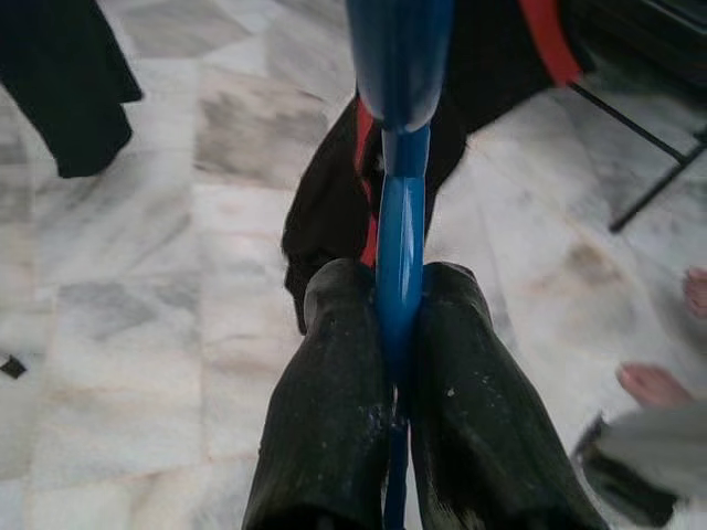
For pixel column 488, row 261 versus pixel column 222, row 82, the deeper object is pixel column 222, row 82.
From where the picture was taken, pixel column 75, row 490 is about 67.2 centimetres away.
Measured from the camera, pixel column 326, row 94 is 108.6 centimetres away.
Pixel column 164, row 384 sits 75.3 centimetres from the camera.
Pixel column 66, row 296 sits 80.5 centimetres from the camera.
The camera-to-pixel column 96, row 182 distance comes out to 92.1 centimetres.
